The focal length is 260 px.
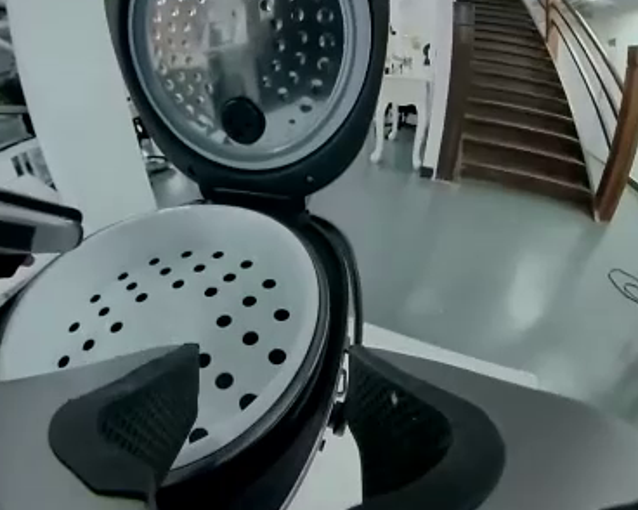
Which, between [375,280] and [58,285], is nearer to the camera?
[58,285]

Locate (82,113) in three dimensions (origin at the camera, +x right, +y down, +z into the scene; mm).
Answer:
(-627, -373, 456)

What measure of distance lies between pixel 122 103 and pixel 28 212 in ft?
2.289

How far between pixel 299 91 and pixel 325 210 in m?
1.572

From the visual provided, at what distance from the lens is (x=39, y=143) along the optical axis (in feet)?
1.525

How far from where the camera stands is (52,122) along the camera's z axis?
407mm

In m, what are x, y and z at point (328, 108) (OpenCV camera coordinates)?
(0.011, -0.111, 0.182)

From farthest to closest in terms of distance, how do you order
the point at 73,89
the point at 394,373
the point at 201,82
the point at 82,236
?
the point at 73,89 → the point at 201,82 → the point at 82,236 → the point at 394,373

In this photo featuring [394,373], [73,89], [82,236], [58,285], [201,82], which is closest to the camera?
[394,373]

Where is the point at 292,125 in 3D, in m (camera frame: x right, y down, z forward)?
(-0.020, -0.108, 0.201)

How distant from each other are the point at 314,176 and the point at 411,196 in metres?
1.809

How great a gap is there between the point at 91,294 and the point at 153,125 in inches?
7.45

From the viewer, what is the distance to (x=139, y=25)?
150 mm

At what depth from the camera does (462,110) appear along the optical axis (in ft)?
5.403

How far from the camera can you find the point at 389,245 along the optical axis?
1.490m

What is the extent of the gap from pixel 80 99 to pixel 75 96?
0.057ft

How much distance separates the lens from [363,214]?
5.622 feet

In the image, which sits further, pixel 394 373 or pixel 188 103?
pixel 188 103

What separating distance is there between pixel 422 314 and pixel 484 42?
2678mm

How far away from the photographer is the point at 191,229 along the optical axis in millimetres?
203

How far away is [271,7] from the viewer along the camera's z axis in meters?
0.137

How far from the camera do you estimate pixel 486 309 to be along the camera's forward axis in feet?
3.840
